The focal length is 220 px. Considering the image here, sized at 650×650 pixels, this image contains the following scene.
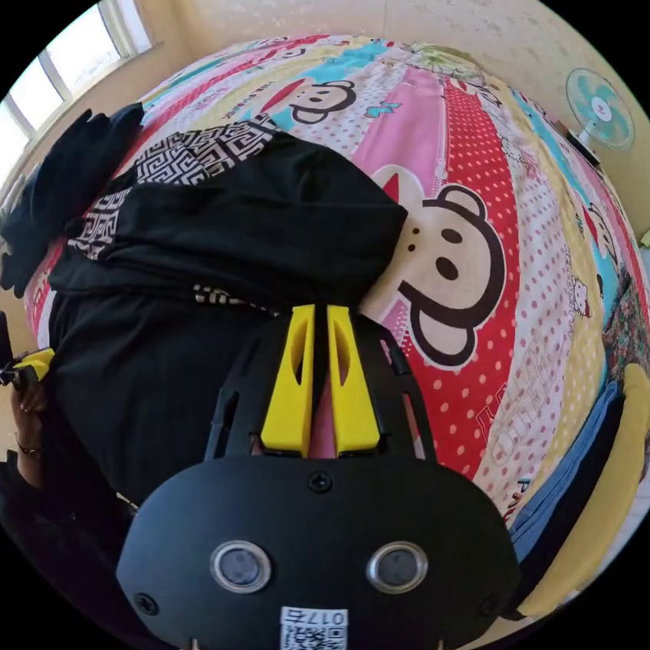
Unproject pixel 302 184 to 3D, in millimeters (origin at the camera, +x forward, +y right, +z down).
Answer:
(218, -26, -163)

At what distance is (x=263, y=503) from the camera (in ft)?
0.134

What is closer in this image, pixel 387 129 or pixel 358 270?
pixel 358 270

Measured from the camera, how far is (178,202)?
0.208m

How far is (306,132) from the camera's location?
274 mm

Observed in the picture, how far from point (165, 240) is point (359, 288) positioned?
228 mm

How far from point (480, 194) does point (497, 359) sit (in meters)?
0.230

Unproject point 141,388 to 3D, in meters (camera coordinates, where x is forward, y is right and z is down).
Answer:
(0.179, -0.199, 0.071)

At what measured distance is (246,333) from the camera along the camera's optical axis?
0.196m

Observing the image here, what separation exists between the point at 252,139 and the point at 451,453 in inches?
19.01

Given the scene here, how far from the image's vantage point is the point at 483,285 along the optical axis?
20.1 centimetres

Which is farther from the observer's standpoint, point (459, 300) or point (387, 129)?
point (387, 129)

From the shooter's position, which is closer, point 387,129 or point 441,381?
point 441,381

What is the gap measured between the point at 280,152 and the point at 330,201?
13.6cm

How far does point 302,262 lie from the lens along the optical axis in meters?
0.199

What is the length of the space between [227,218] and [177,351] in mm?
156

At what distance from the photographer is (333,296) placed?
20.1 centimetres

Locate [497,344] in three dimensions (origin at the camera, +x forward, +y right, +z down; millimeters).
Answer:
(188, 185, 23)

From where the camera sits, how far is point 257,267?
202mm

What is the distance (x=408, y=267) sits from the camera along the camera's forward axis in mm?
209

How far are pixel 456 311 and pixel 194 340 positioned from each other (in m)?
0.268
